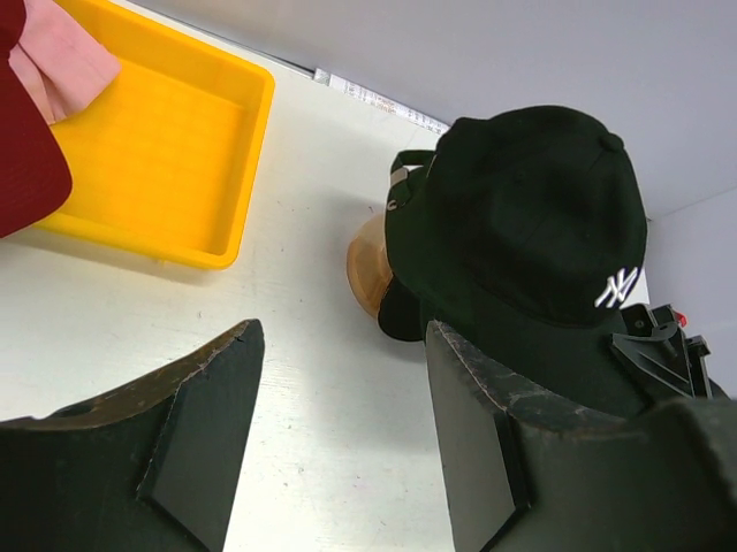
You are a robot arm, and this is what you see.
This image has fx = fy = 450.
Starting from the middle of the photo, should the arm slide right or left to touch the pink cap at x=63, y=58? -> left
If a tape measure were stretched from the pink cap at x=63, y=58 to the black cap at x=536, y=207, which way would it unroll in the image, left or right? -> right
